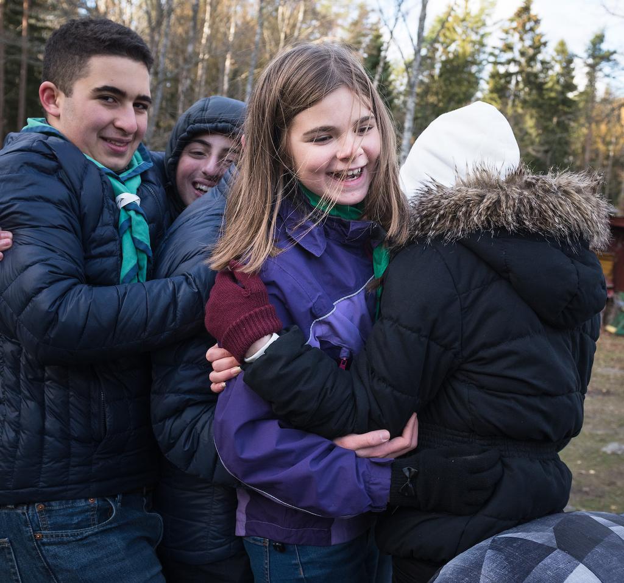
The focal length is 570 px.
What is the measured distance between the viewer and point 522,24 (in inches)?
1527

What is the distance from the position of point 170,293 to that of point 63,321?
32cm

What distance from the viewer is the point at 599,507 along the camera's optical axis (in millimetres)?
4656

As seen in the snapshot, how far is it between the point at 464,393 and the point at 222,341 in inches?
26.6

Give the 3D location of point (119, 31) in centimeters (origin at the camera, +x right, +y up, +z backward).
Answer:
(-72, 97, -212)

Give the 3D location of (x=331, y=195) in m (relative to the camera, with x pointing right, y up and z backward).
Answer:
(0.06, 0.30, -1.76)

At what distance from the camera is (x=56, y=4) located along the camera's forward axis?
1534cm

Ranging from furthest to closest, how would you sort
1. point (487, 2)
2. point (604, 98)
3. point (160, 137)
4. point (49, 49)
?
point (487, 2) → point (604, 98) → point (160, 137) → point (49, 49)

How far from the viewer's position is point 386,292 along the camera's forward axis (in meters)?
1.57

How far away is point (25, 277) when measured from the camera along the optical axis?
1.68 metres

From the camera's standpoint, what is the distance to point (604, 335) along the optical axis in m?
14.7

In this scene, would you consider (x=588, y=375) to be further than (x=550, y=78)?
No

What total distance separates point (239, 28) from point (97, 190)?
20.5m

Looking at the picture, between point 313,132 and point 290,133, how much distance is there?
87 mm

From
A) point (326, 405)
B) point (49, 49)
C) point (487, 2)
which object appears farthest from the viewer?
point (487, 2)

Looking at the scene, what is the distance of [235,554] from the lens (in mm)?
1883

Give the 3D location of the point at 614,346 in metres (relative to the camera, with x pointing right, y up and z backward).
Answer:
(6.98, -1.28, -13.10)

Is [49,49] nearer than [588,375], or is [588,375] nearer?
[588,375]

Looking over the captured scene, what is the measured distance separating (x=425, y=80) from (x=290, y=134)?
99.3 feet

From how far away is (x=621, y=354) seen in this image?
39.6 feet

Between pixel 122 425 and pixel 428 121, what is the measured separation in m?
29.4

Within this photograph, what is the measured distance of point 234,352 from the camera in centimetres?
154

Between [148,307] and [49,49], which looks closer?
[148,307]
